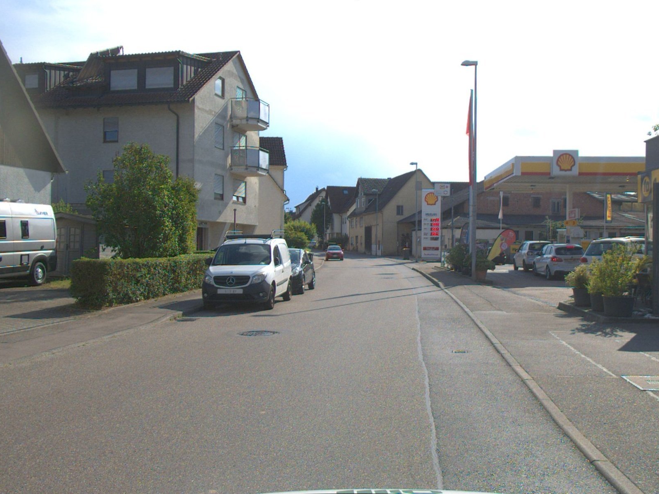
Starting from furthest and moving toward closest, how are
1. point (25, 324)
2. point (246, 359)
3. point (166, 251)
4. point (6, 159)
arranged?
point (6, 159), point (166, 251), point (25, 324), point (246, 359)

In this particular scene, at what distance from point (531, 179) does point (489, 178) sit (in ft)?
14.4

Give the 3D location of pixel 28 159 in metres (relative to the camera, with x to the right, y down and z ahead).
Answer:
(-11.12, -3.10, 25.00)

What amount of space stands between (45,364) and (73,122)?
31621mm

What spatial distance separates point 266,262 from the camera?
60.9 feet

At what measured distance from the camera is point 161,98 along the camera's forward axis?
118 ft

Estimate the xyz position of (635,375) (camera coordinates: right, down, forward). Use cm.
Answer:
(360, 144, 771)

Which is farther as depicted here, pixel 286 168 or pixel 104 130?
pixel 286 168

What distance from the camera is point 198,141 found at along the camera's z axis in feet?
118

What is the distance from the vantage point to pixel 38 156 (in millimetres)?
25311

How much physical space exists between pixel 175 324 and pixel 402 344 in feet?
17.6

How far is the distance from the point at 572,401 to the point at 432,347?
4148 mm

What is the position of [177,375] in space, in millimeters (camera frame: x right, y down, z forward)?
(-1816, 1466, 8042)

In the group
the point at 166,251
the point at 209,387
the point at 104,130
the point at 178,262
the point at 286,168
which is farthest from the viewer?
the point at 286,168

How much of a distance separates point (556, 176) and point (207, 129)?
18672 mm

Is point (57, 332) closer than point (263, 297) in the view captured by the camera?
Yes

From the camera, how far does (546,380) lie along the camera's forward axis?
7.53 metres

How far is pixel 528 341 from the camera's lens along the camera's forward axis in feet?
35.0

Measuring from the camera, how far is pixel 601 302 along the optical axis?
14.0 metres

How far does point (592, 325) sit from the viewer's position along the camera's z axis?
41.1 feet

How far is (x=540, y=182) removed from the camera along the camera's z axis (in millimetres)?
35353

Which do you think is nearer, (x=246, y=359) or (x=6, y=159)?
(x=246, y=359)

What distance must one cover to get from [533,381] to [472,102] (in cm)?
2403
